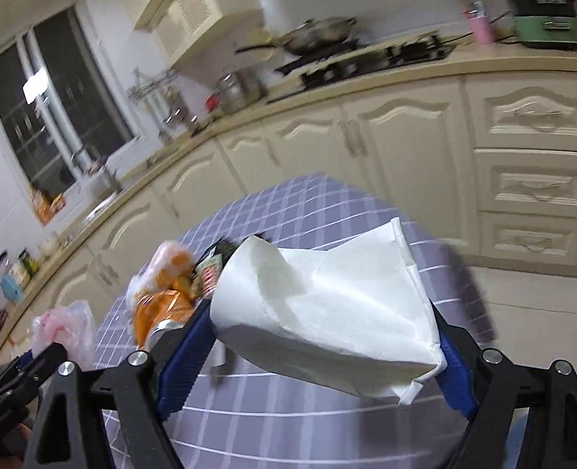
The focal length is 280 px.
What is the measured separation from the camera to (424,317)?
8.4cm

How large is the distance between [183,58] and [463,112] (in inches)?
70.78

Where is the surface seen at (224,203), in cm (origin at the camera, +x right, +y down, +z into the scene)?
(-35.5, -16.9, 150.7)

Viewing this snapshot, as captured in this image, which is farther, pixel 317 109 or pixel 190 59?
pixel 190 59

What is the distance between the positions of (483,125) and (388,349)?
2.543 ft

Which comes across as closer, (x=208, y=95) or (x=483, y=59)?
(x=483, y=59)

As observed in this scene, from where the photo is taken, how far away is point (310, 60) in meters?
0.947

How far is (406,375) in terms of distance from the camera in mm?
77

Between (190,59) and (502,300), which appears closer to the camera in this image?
(502,300)

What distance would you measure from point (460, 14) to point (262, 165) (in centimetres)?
117.4

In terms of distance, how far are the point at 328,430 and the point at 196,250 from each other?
39.0cm

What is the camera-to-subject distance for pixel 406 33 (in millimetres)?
934

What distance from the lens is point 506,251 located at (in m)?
0.778

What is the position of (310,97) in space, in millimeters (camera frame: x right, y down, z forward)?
(70, -476, 890)

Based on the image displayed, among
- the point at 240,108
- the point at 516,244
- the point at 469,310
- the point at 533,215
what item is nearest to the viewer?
the point at 469,310

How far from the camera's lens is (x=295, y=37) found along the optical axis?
0.931 m

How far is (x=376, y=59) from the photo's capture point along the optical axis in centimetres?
88.6

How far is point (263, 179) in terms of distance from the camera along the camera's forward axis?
1404 millimetres

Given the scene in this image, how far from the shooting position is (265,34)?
1.348m

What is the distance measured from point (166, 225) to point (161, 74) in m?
1.200

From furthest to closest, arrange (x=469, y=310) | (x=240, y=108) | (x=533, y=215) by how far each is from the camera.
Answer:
(x=240, y=108), (x=533, y=215), (x=469, y=310)

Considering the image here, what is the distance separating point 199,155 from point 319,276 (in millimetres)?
1421

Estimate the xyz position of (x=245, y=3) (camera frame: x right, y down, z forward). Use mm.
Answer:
(-285, -1287, 1162)
